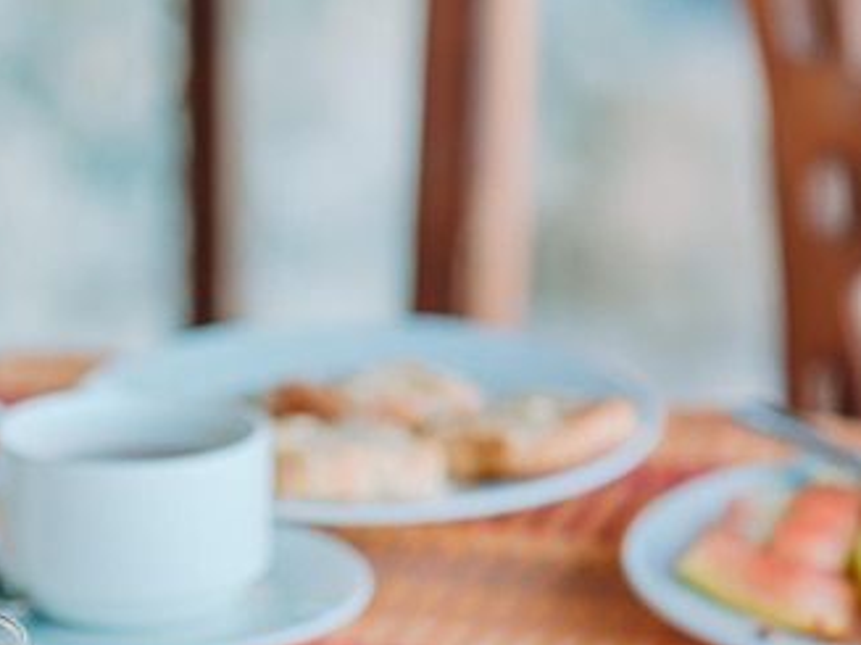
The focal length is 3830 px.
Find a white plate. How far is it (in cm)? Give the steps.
Location: (380, 346)
Edges: (101, 367), (659, 430)
Span in the image = √((659 − 101)² + (430 − 367)²) = 562 px
Actual span ≈ 22.1 cm
Distance = focal length × actual span ÷ span in the image = 3830 × 22.1 ÷ 562 = 150.6 cm
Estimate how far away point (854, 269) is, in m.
1.758
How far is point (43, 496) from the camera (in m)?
1.187
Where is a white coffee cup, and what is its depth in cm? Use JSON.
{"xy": [114, 501], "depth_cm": 118.3}
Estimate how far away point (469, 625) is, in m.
1.250
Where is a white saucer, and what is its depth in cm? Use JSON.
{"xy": [235, 630], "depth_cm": 120.5}
